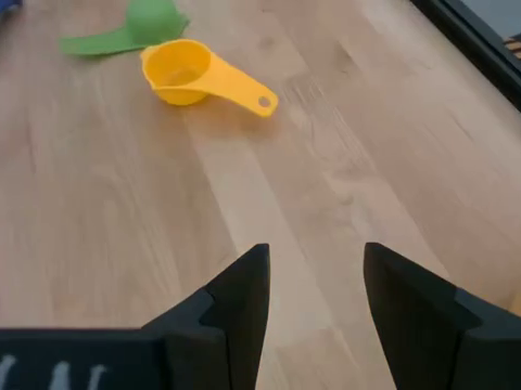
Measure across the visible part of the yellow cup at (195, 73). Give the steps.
Physical size ≈ 11.0 cm
Opposite edges: (143, 66), (259, 82)
Size in the image = √((259 - 143)² + (82 - 66)²) = 117 px
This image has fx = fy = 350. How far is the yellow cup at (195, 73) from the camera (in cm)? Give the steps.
Distance from the camera = focal length × physical size / size in the image = 350 × 11.0 / 117 = 32.9 cm
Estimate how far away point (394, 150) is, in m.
0.317
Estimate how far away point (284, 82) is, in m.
0.357
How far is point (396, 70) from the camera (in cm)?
36.2
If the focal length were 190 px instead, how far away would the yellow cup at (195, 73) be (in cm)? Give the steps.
Distance from the camera = focal length × physical size / size in the image = 190 × 11.0 / 117 = 17.9 cm
